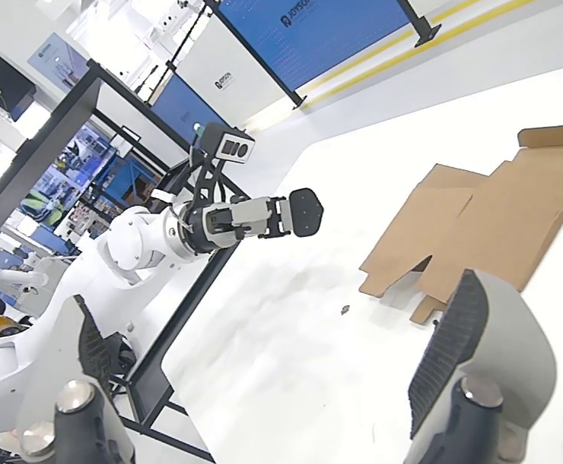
Checking: how far is the carton at (493, 216) from the point at (275, 305)?
Close to 32.5 cm.
What's the depth of the point at (40, 57) in this frame?
Looks like 312.6 cm.
Let me know whether the carton at (493, 216) is farther from the camera than 60 cm. Write 1 for yes and 0 for no.
0
how far between the point at (490, 260) and the point at (68, 358)
About 32.2 cm apart.
Depth of the point at (15, 182) from the viewer?
Depth: 87.7 cm.
Is the distance from the camera to the point at (490, 260) greater than the distance to the point at (68, 358)? Write 1 for yes and 0 for no.
1
